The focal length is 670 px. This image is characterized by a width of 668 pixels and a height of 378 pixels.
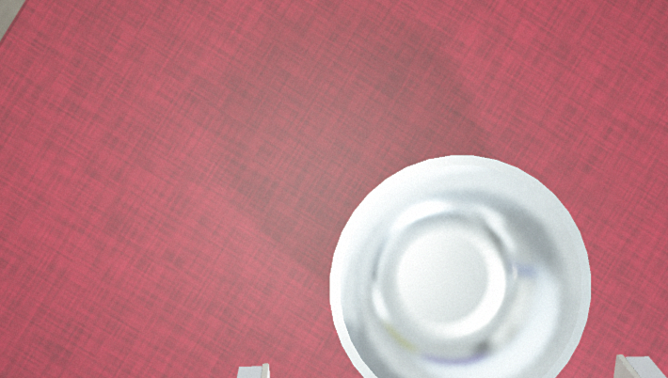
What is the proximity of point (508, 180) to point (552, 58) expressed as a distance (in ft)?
0.178

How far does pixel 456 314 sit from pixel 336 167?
65 mm

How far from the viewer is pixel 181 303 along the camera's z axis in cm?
22.6

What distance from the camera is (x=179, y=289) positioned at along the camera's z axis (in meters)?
0.226

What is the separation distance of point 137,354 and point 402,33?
5.62 inches

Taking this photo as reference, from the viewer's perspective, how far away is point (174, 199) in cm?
22.5

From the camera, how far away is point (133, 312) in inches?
8.83

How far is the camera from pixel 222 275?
227 mm

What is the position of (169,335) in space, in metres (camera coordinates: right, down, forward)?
(-0.056, 0.050, 0.225)

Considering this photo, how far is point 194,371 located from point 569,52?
17.1 cm

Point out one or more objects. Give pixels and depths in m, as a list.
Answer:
- bowl [460, 287]: 0.230 m

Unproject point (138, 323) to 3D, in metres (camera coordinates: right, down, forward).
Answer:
(-0.066, 0.046, 0.224)

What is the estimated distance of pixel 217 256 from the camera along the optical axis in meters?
0.227

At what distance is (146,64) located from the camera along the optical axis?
22.5cm

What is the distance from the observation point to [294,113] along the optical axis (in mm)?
229
